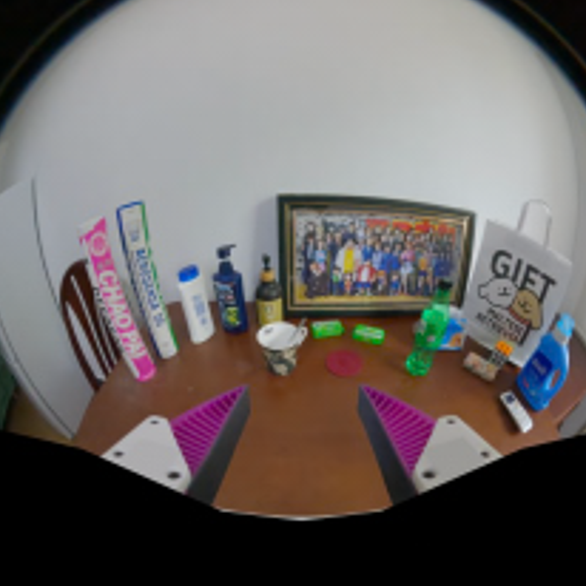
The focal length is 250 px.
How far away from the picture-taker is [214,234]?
0.728 meters

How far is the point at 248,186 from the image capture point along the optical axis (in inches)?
25.98

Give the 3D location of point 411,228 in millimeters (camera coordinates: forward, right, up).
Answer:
(654, 344, 189)

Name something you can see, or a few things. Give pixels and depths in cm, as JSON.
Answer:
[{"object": "tall tube", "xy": [146, 277], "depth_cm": 47.6}, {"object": "pink box", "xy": [115, 300], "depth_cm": 40.9}, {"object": "small dark bottle", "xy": [265, 294], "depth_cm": 63.3}, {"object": "brown wooden table", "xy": [297, 405], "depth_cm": 47.7}, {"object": "dark blue pump bottle", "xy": [231, 288], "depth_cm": 60.8}]

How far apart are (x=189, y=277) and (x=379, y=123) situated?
66.9cm

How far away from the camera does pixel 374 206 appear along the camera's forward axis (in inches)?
24.48

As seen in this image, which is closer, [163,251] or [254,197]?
[254,197]

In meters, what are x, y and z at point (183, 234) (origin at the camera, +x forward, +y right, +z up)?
(0.725, -0.350, 0.186)

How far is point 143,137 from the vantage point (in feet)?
1.847

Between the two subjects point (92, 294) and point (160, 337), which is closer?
point (160, 337)

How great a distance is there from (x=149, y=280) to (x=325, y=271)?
465 millimetres

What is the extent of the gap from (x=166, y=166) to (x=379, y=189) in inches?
25.64

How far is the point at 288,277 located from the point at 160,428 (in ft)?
2.048

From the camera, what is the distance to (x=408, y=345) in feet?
2.032

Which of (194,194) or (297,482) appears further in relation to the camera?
(194,194)

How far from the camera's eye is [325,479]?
32.9 cm

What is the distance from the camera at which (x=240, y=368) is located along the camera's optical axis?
0.571m

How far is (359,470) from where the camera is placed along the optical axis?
0.337 metres
